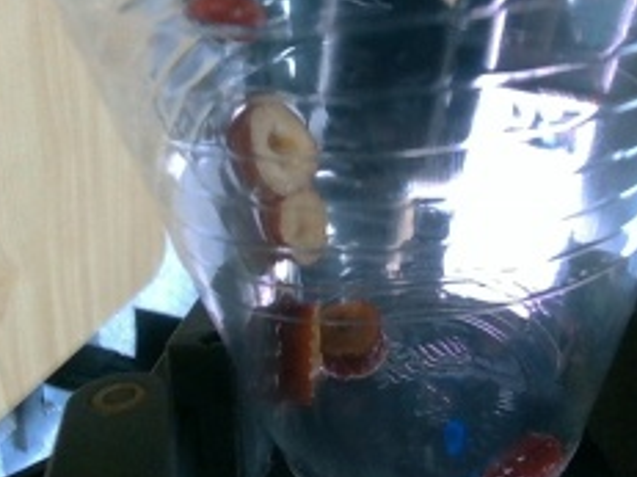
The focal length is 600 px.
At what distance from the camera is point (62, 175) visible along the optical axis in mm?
364

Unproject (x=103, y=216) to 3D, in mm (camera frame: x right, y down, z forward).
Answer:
(-143, -14, 415)

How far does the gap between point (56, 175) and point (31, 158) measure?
0.026 m

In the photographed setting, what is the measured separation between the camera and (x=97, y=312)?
0.436 m

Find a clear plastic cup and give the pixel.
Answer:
(431, 210)

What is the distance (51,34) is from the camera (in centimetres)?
33.0

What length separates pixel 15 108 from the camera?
0.316 metres

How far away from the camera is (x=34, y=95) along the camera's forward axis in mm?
328

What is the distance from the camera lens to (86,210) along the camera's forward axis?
395mm

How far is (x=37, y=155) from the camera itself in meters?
0.340

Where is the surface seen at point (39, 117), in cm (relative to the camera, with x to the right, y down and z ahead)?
(-14.8, -6.4, 33.5)

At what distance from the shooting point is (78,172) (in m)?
0.379
